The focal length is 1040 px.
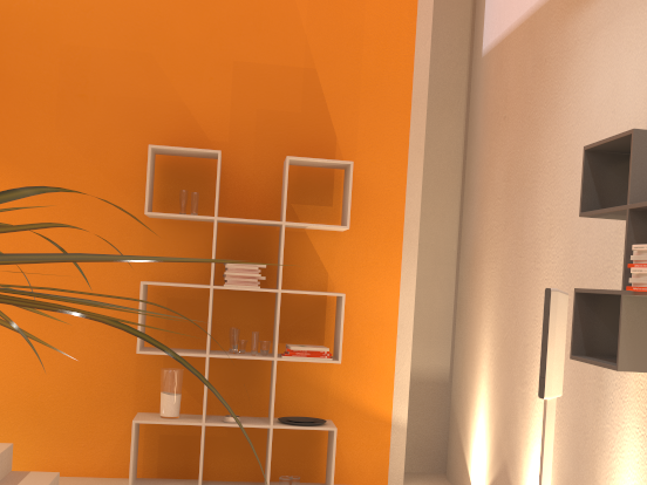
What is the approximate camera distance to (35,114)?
6437 millimetres

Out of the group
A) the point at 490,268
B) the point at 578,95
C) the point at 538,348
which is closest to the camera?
the point at 578,95

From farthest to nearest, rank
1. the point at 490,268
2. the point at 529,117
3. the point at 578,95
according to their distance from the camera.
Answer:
the point at 490,268, the point at 529,117, the point at 578,95

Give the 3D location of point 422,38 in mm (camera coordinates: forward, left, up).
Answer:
(6657, -633, 1297)

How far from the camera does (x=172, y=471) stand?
6.44 meters

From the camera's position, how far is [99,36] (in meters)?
6.48

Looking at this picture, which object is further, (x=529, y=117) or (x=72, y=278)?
(x=72, y=278)

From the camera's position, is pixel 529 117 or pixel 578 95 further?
pixel 529 117

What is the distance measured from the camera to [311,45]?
260 inches

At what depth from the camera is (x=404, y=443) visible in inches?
259

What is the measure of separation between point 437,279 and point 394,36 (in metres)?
1.66

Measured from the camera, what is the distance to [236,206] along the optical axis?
653 cm

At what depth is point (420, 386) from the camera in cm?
710

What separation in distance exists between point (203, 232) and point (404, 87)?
61.6 inches

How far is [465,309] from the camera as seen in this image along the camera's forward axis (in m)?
6.66

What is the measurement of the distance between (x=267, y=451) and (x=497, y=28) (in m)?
2.92

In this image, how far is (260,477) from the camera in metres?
6.49

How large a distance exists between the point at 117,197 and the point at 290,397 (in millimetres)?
1617

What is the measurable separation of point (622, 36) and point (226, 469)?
3.68 meters

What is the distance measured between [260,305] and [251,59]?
5.00 ft

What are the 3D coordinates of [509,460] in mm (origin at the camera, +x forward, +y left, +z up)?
(5385, -980, -1155)

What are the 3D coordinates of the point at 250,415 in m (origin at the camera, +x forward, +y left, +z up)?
(6.49, 0.45, -1.08)
